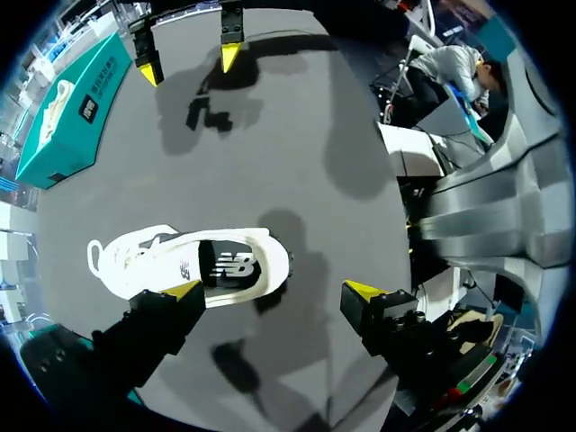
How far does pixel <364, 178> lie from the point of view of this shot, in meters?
0.307 m.
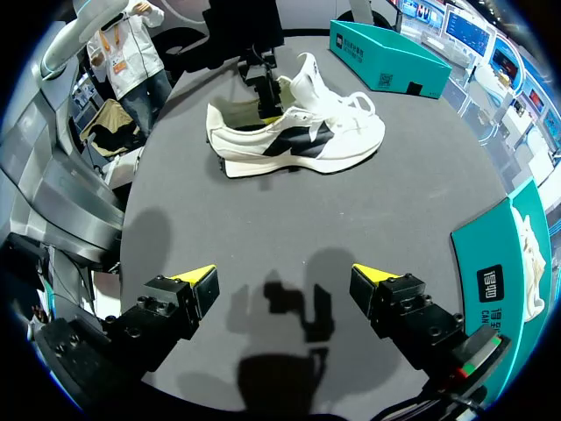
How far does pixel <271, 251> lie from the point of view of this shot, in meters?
0.244 m.
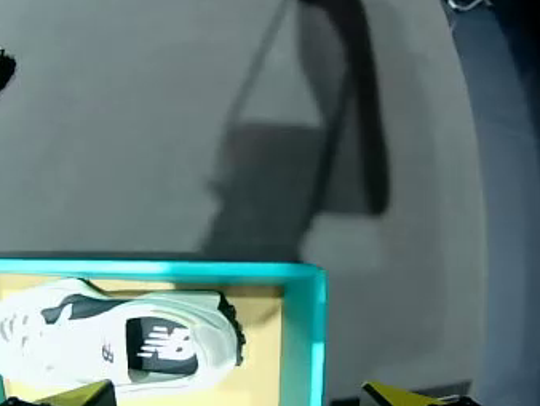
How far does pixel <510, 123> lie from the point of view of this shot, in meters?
1.284 m.
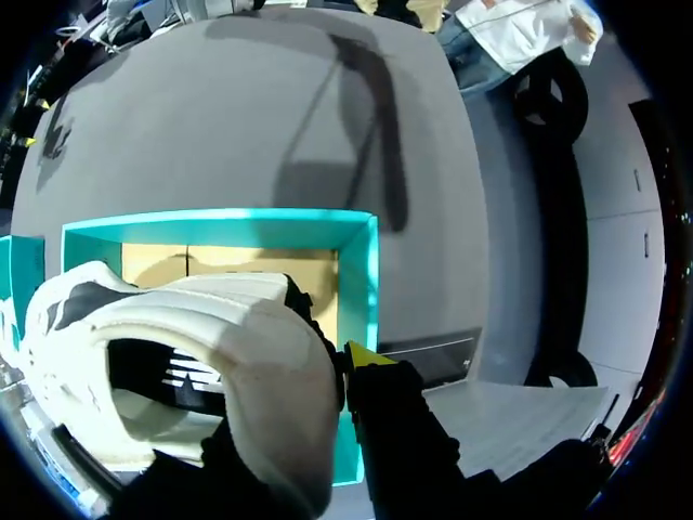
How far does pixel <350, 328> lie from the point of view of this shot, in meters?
0.233 m.
